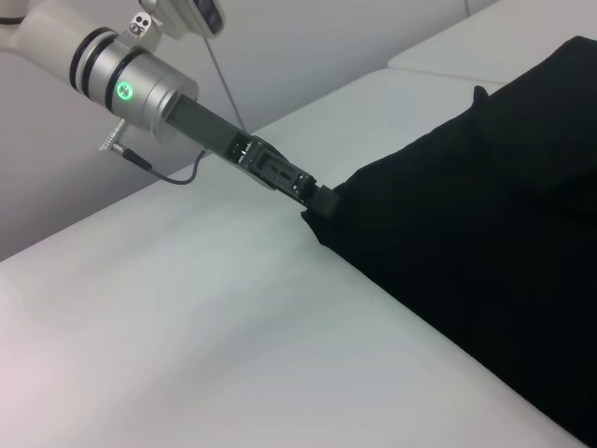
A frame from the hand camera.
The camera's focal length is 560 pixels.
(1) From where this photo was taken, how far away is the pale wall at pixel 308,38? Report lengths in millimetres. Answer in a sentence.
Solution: The camera sees the pale wall at pixel 308,38 at a depth of 817 millimetres.
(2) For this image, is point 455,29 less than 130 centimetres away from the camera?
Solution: Yep
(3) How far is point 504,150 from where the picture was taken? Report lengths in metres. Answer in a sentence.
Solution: From the viewpoint of this photo, point 504,150 is 0.476 metres away.
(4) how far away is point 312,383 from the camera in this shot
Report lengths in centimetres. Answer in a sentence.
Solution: Seen from the camera, point 312,383 lies at a depth of 33.7 centimetres.
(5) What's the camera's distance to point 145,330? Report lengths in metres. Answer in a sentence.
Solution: The camera sees point 145,330 at a depth of 0.449 metres.
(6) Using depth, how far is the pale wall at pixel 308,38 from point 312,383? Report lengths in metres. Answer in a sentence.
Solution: The pale wall at pixel 308,38 and point 312,383 sit about 0.601 metres from each other.
